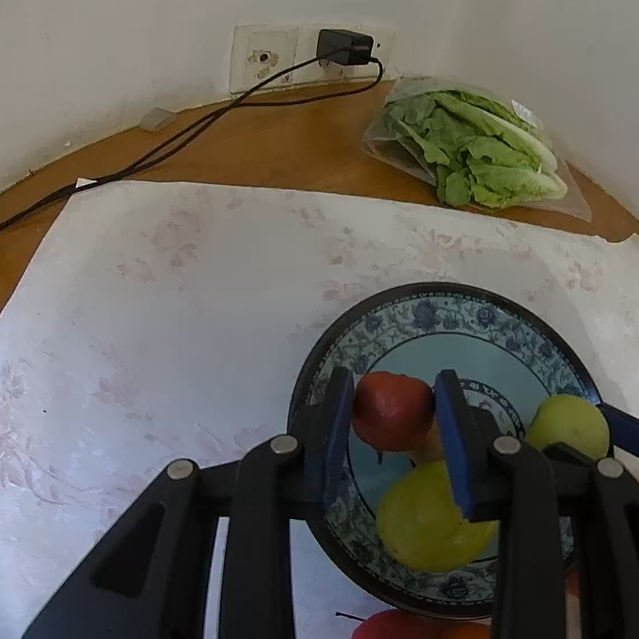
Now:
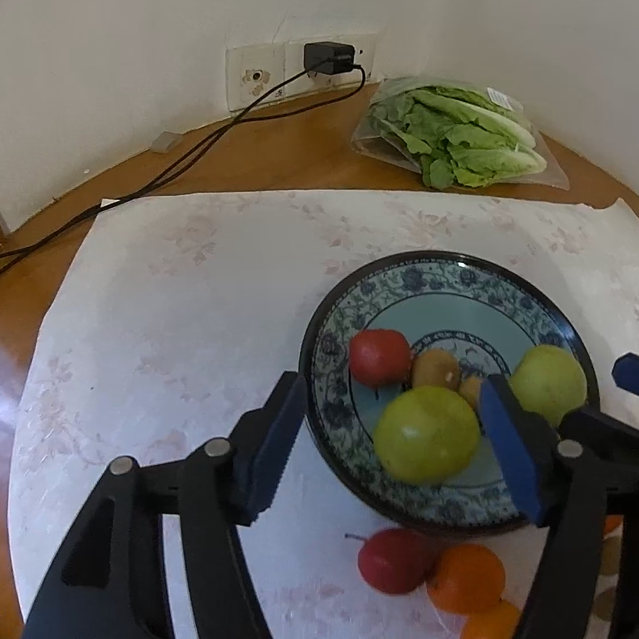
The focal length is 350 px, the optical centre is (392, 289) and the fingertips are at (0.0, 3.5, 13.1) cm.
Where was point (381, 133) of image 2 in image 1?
[396, 136]
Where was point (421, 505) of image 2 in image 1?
[422, 584]
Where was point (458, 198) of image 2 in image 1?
[473, 218]
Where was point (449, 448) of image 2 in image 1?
[464, 535]
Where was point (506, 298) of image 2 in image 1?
[525, 344]
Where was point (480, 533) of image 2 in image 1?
[485, 612]
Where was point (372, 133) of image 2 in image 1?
[386, 135]
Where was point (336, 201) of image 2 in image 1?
[339, 208]
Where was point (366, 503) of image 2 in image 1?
[362, 586]
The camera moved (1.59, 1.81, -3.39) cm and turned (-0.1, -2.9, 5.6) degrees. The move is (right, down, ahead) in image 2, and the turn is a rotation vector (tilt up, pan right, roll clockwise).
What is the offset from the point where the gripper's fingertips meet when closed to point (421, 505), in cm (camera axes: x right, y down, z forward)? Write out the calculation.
Match in image 1: (422, 584)
Lens distortion: too large to triangulate
Estimated depth ≈ 13.6 cm
Right of the camera ≈ 1.3 cm
Down from the camera ≈ 9.8 cm
Offset = (right, down, depth) − fingertips = (1.3, 9.8, 13.6) − (0.0, 3.5, 13.1) = (1.3, 6.3, 0.5) cm
Between the fingers? no
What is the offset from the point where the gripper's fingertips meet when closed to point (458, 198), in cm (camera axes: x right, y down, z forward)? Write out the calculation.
Match in image 1: (473, 218)
Lens distortion: small
Corrected for the turn = (473, 218) rotated by (0.1, 2.9, -5.6) degrees = (484, 208)
Parallax in x = 484 − 458 = 26 px
Pixels from centre = 484 − 392 = 92 px
Depth = (focal length × move right − pixels from centre × move ahead) ÷ parallax = (350 × 1.59 − 92 × (-3.39)) ÷ 26 = (556.5 − (-311.88)) ÷ 26 = 868.38 ÷ 26 = 33.4 cm
Right of the camera ≈ 6.5 cm
Down from the camera ≈ -9.0 cm
Offset = (right, down, depth) − fingertips = (6.5, -9.0, 33.4) − (0.0, 3.5, 13.1) = (6.5, -12.5, 20.3) cm
Between the fingers? no
